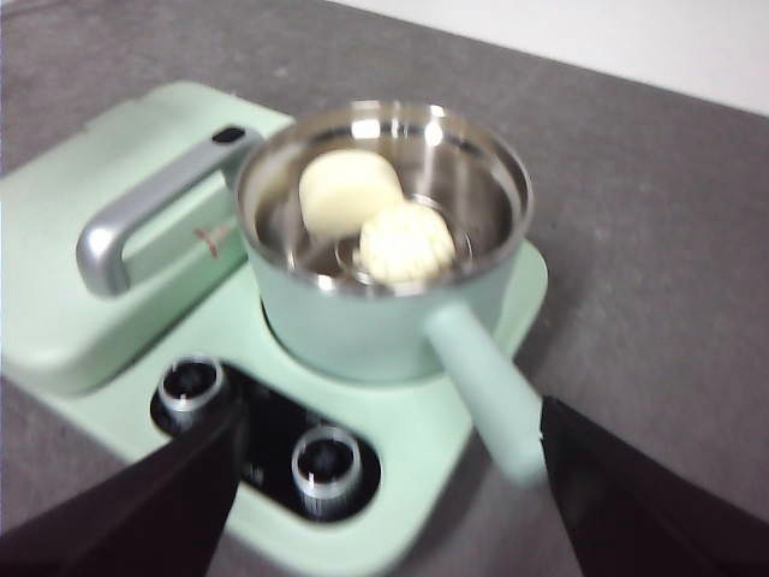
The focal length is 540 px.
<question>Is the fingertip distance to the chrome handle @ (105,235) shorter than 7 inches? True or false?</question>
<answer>false</answer>
